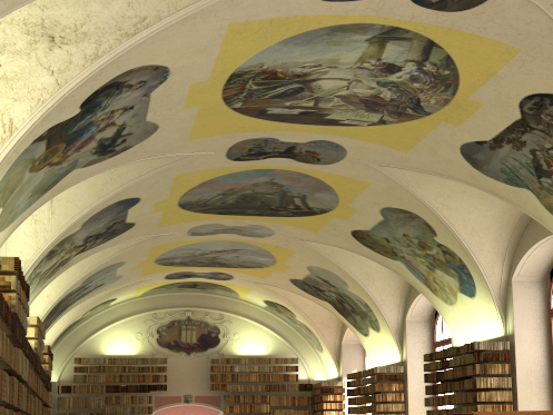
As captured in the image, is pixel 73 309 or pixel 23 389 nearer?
pixel 23 389

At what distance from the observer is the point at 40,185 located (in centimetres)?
1584

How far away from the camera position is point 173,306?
127 ft

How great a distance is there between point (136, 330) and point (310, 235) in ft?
44.0

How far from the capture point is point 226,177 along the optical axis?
21.9 m

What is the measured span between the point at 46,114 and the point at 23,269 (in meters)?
8.23

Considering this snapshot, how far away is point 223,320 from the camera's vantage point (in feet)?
128

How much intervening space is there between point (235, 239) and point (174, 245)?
1.79 m

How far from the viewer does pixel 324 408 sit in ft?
120

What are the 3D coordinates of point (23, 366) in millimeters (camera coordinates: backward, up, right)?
(-18598, -2968, -4679)

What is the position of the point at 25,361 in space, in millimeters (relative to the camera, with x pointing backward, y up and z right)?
(-19008, -2927, -4760)

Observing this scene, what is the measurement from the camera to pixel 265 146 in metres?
19.7

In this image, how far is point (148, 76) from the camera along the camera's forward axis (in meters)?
14.2

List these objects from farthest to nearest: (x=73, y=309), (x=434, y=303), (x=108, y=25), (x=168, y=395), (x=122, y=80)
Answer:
1. (x=168, y=395)
2. (x=73, y=309)
3. (x=434, y=303)
4. (x=122, y=80)
5. (x=108, y=25)

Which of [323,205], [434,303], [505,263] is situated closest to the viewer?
[505,263]

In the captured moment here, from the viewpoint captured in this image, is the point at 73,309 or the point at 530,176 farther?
the point at 73,309

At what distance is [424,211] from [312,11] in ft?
30.3

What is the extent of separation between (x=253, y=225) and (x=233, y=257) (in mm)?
4880

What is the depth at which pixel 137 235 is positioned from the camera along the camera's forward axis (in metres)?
25.9

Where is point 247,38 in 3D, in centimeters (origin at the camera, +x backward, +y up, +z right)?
(-1401, 235, -39)

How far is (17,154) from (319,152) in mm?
8016

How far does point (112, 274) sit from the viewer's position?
3065 centimetres

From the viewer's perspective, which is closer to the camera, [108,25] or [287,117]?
[108,25]
